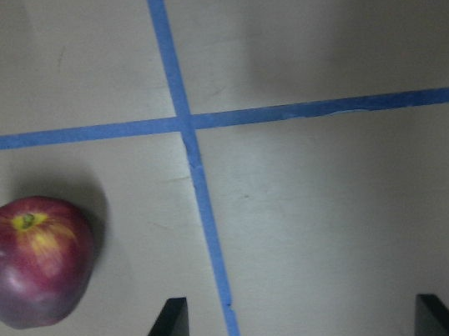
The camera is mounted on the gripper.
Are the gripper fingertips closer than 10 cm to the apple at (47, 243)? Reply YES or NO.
NO
